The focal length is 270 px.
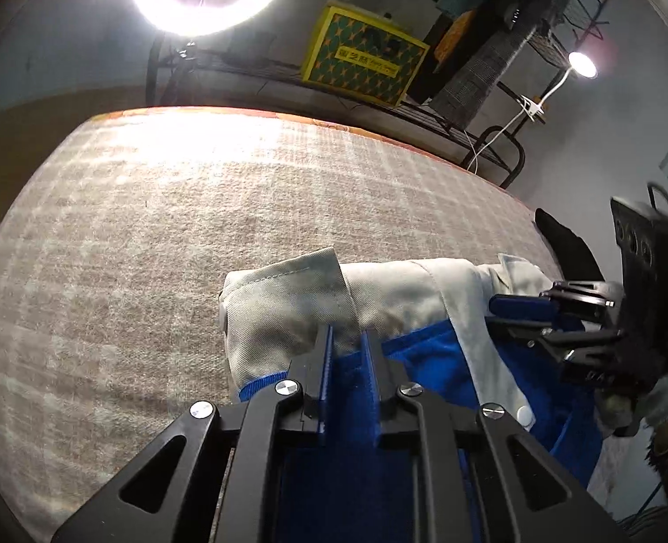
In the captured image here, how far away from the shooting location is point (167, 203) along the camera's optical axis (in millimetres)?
185

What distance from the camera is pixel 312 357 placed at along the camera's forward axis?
9.8 cm

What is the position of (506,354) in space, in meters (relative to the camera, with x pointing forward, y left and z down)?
(0.161, -0.125, 0.061)

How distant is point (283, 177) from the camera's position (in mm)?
239

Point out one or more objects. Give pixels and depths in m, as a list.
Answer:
- jacket (396, 293): 0.155 m
- plaid-covered desk (162, 236): 0.168 m

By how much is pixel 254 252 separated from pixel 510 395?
203mm

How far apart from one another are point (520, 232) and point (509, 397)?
338mm

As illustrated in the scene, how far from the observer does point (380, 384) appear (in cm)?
8.3

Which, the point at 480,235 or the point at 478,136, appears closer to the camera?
the point at 480,235

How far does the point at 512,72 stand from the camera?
0.842 metres

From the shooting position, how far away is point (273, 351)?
120mm

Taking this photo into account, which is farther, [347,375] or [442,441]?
[347,375]

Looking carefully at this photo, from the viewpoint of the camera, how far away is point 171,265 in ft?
0.519

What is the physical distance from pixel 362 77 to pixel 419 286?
2.581 ft

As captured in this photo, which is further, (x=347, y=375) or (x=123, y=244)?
(x=123, y=244)

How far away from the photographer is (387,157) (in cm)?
33.3

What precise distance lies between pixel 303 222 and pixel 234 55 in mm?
750

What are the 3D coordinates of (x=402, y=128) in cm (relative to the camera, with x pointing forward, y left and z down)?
(117.8, -33.5, -70.6)
